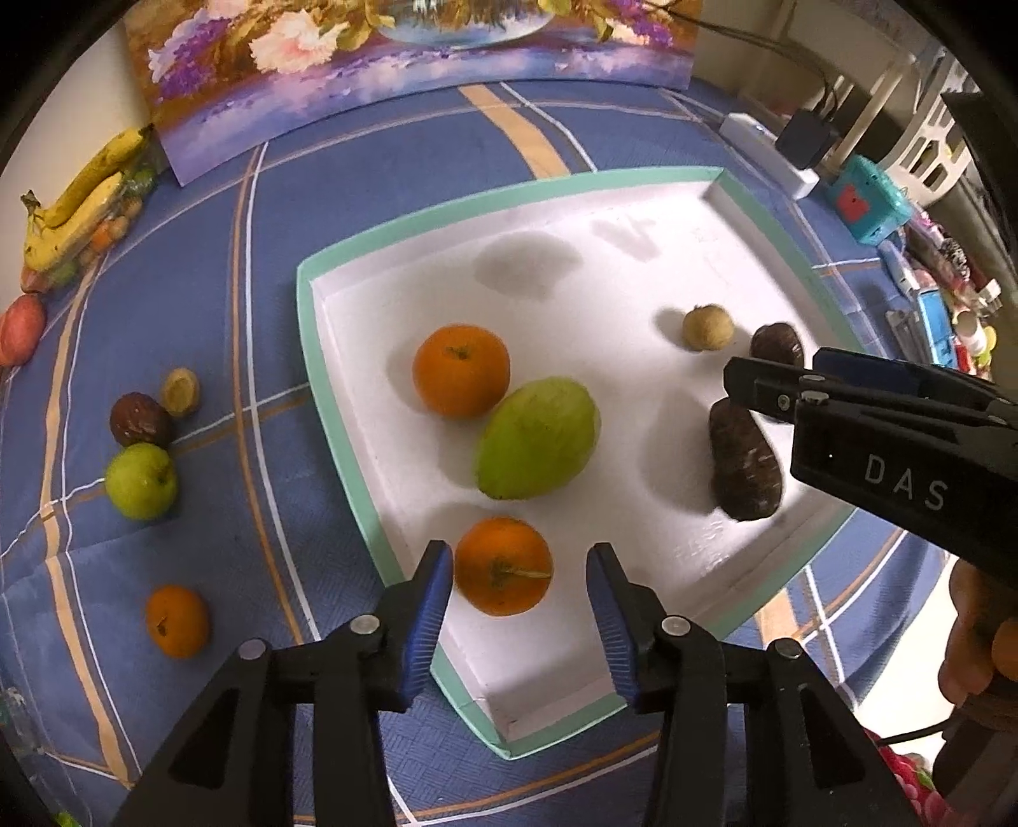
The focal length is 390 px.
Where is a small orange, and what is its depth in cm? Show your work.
Position in the image: (461, 366)
Edges: (413, 371), (509, 371)
Span in the image = 509 − 413 = 96 px
Physical span ≈ 3.7 cm
Distance from the camera = focal length × physical span ÷ span in the image = 390 × 3.7 ÷ 96 = 15.0 cm
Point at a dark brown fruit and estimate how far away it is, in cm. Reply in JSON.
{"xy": [747, 483], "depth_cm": 14.0}
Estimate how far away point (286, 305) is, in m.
0.177
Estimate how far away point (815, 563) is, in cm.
16.2
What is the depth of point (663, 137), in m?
0.248
